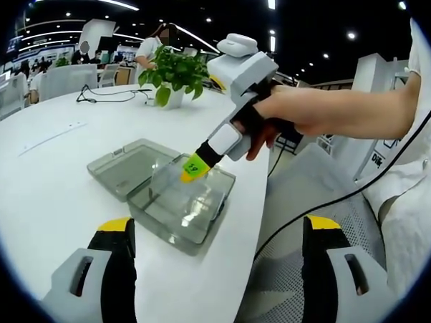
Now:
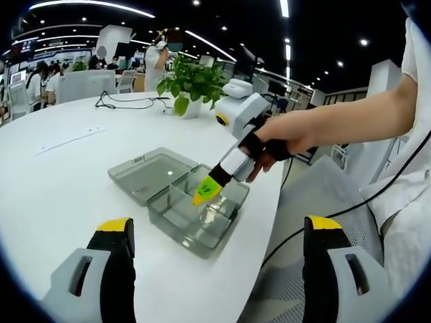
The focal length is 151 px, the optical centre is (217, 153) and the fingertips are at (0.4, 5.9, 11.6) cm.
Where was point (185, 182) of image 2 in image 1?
[167, 173]
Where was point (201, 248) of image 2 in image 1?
[188, 244]
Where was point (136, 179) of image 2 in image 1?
[116, 173]
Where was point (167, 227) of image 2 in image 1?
[150, 223]
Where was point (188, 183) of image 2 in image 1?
[170, 175]
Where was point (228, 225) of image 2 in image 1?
[214, 218]
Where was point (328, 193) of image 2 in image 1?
[317, 181]
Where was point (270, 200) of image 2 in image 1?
[258, 189]
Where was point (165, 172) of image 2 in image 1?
[147, 165]
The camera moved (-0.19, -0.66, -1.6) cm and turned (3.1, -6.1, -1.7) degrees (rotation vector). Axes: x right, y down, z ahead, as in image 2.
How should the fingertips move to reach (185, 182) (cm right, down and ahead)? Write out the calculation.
In image 1: (167, 173)
Lens distortion: small
Corrected for the turn = (167, 173) rotated by (-3.1, 6.1, 1.7) degrees = (183, 179)
Disparity in y = 179 − 182 = -3 px, too small to triangulate
Depth ≈ 27.9 cm
Right of the camera ≈ -6.1 cm
Down from the camera ≈ 5.5 cm
From the fingertips = (right, down, depth) − fingertips = (-6.1, 5.5, 27.9) − (0.4, 5.9, 11.6) = (-6.5, -0.4, 16.3) cm
Between the fingers? no
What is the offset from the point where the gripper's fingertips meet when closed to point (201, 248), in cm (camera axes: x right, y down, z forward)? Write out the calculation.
In image 1: (188, 244)
Lens distortion: too large to triangulate
Depth ≈ 19.2 cm
Right of the camera ≈ -2.4 cm
Down from the camera ≈ 14.2 cm
From the fingertips = (right, down, depth) − fingertips = (-2.4, 14.2, 19.2) − (0.4, 5.9, 11.6) = (-2.8, 8.3, 7.6) cm
Between the fingers? no
